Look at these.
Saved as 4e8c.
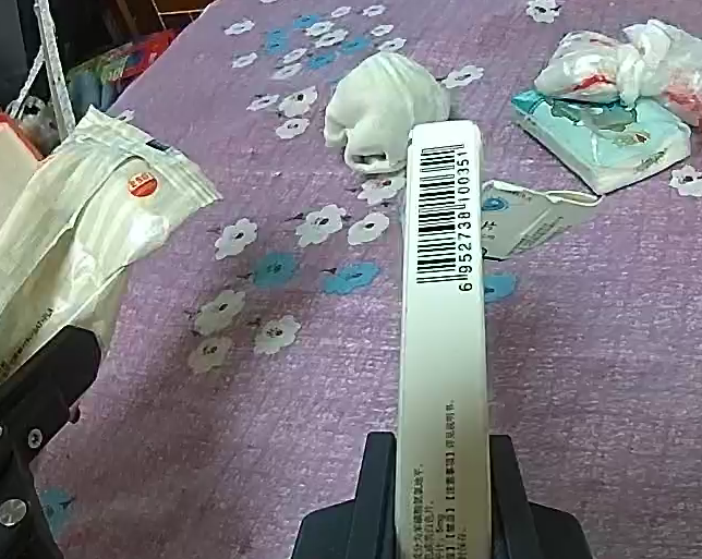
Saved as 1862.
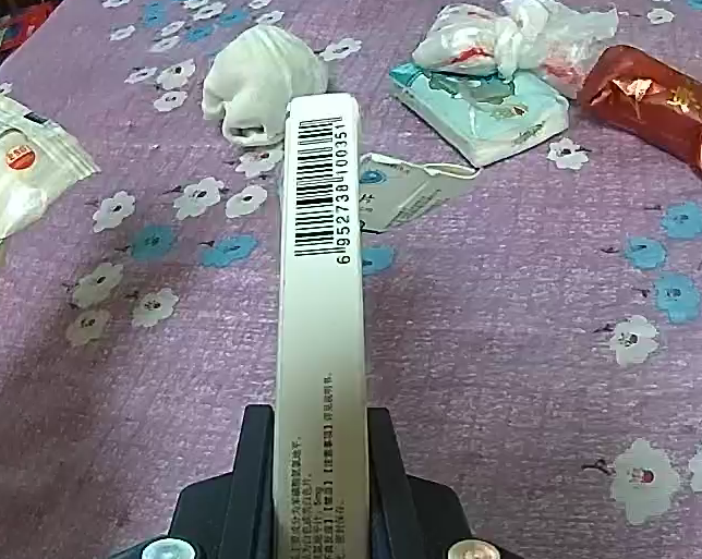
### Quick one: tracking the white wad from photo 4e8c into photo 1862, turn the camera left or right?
left

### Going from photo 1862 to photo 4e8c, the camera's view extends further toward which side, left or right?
left

